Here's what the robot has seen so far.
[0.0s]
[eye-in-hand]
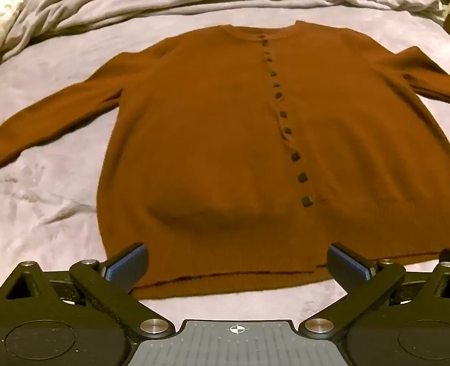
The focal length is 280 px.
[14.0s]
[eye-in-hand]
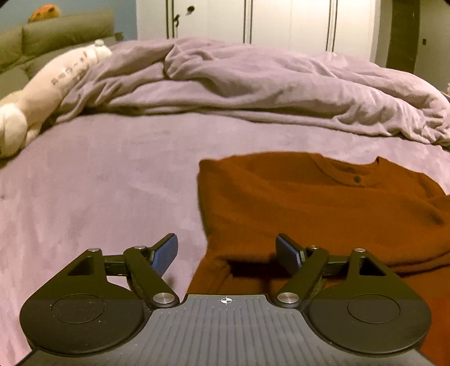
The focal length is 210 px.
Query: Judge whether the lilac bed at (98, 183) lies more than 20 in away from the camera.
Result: no
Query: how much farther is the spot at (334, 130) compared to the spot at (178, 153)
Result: 3.1 in
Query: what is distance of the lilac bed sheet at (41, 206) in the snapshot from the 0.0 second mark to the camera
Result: 12.5 in
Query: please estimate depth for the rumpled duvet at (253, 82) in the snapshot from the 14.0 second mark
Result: 18.0 in
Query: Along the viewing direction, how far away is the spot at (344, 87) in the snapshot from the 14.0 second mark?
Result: 17.1 in
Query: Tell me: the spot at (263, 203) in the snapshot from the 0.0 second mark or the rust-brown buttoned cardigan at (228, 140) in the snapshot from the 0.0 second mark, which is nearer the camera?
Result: the spot at (263, 203) in the snapshot from the 0.0 second mark
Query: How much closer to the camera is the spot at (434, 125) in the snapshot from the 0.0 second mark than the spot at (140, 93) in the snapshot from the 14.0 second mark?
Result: 7.8 in
